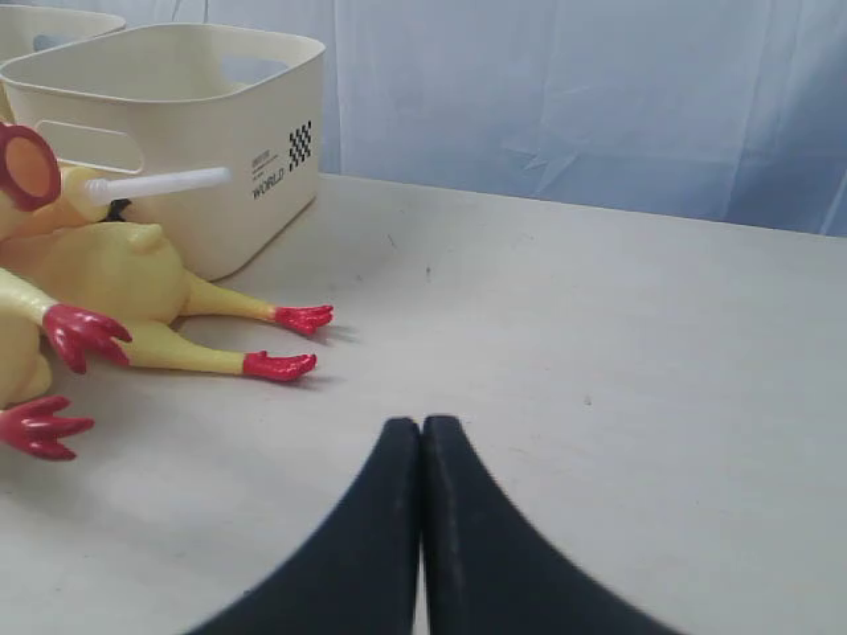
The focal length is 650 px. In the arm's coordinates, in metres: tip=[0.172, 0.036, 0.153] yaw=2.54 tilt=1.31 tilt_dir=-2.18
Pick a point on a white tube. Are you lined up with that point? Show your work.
White tube: pixel (103, 191)
Spot straight below the gripper: below the image
Gap right in the image: about -0.198 m
Gap up in the image: about 0.302 m
Image right, in the arm's axes = (cos(yaw), sin(yaw)) = (cos(2.54), sin(2.54)) = (-0.824, 0.566)
Image up, in the arm's axes = (-sin(yaw), cos(yaw)) = (-0.566, -0.824)
Move = gap right * image right + gap up * image up = -0.198 * (-0.824, 0.566) + 0.302 * (-0.566, -0.824) = (-0.008, -0.361) m
Goal = tip + move = (0.172, 0.036) + (-0.008, -0.361) = (0.164, -0.325) m
Distance to move = sqrt((-0.008)^2 + (-0.361)^2) = 0.361 m
Lined up (within 0.02 m)? 0.361 >= 0.02, so no
